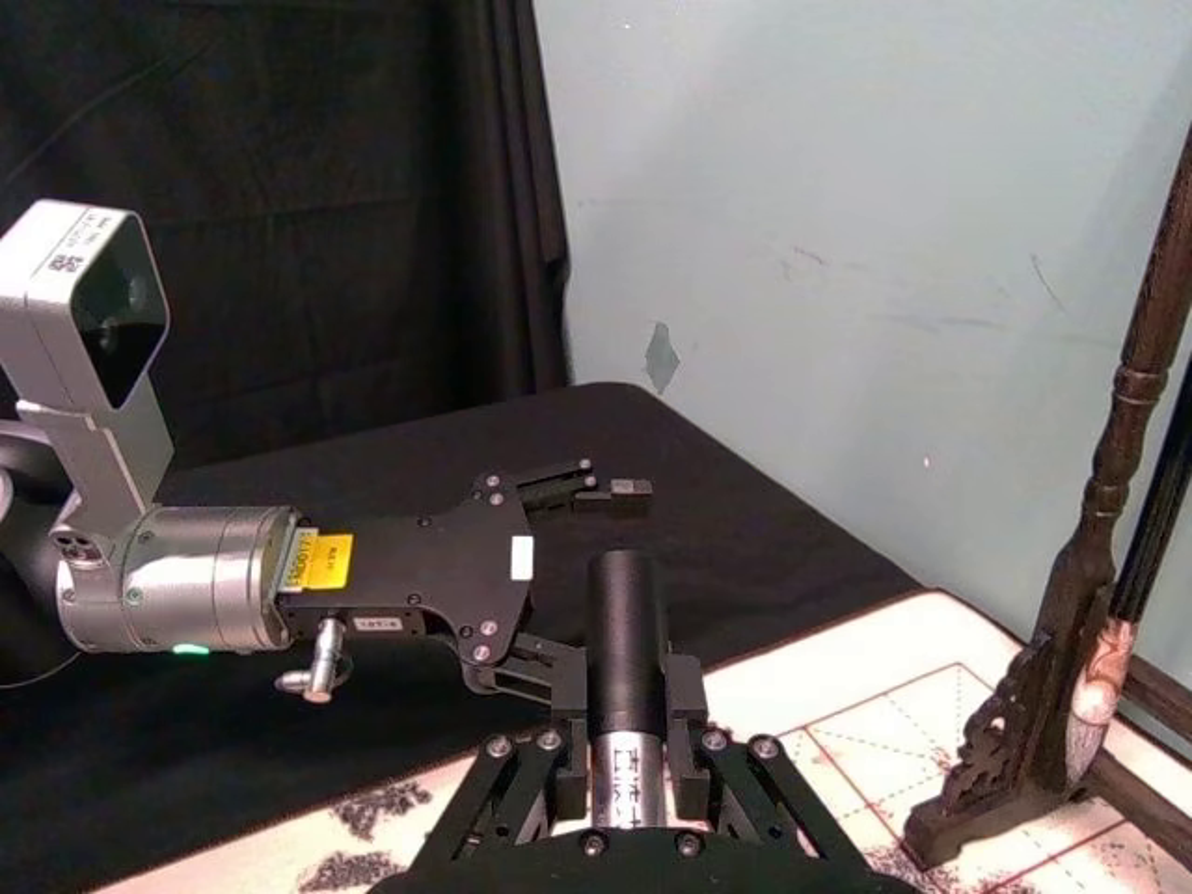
Q1. Exceeds 4.2 cm in width: the dark cylinder at (x=626, y=623)?
A) No B) Yes
A1. A

Q2. How long is it, the dark cylinder at (x=626, y=623)?
A) 2.8 cm B) 4.0 cm
A2. B

